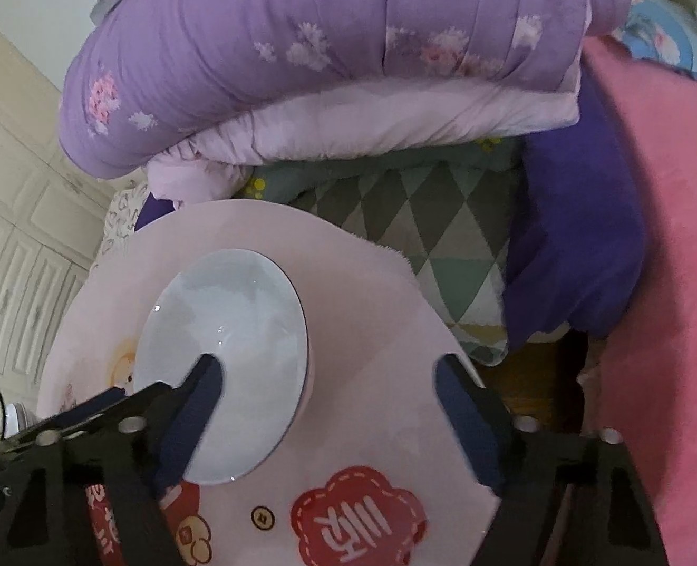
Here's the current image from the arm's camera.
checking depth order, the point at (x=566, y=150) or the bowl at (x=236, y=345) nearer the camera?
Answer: The bowl at (x=236, y=345)
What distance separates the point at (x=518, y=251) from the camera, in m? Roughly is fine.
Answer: 0.39 meters
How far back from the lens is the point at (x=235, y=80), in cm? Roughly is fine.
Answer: 30 centimeters
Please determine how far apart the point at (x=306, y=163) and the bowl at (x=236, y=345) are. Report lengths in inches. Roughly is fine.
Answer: 20 inches
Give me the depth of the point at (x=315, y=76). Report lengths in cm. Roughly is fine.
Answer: 30 centimeters
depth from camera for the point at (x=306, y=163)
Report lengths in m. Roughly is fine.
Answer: 0.60 meters
